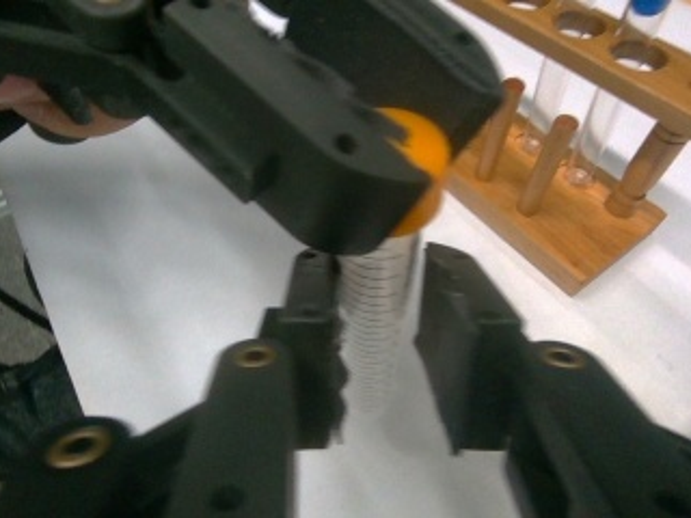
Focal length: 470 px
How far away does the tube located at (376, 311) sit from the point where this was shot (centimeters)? 9.2 centimetres.
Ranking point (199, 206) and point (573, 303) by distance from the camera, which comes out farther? Point (199, 206).
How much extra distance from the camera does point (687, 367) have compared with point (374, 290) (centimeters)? 12.1 centimetres.
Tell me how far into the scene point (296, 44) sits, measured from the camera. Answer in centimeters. 8.8 centimetres.
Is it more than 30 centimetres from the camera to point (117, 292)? Nope.
